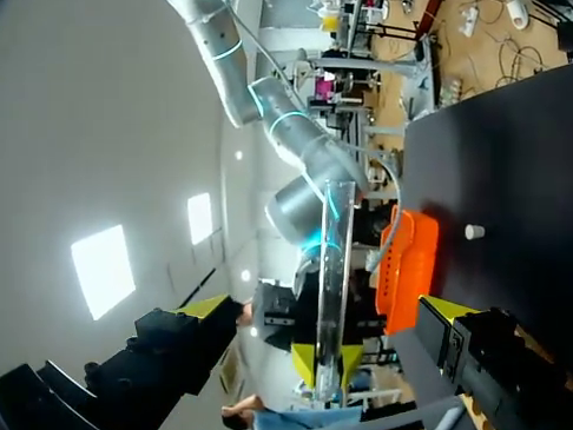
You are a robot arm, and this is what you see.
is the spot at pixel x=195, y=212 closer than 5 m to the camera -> Yep
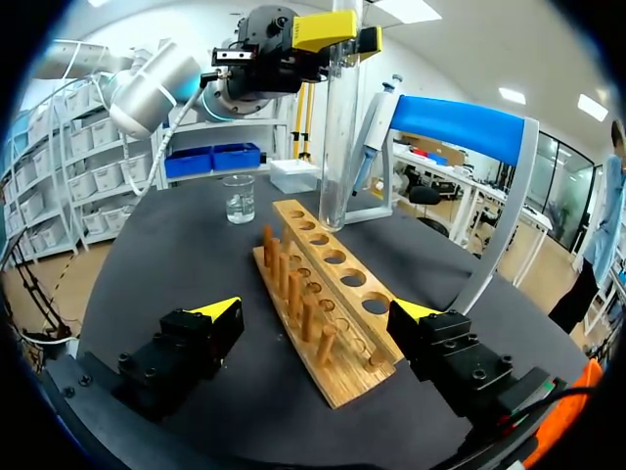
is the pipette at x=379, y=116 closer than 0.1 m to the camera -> Nope
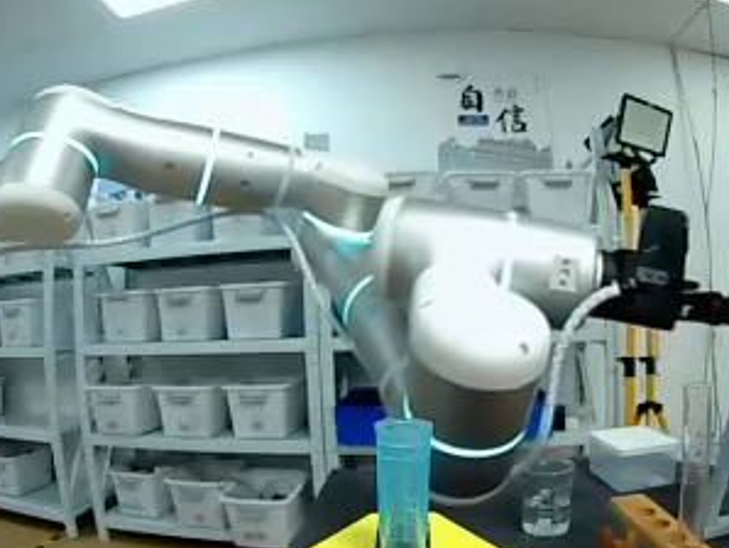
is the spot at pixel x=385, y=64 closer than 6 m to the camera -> Yep
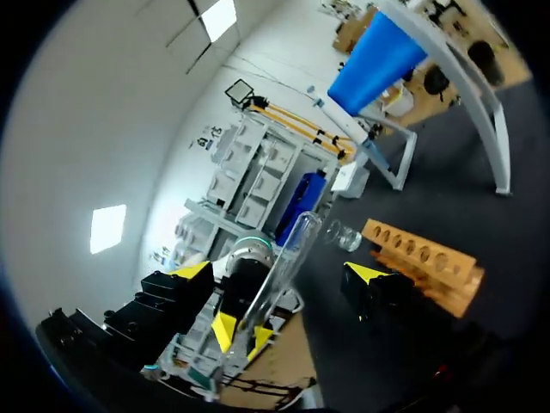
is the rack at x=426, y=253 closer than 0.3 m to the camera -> Yep
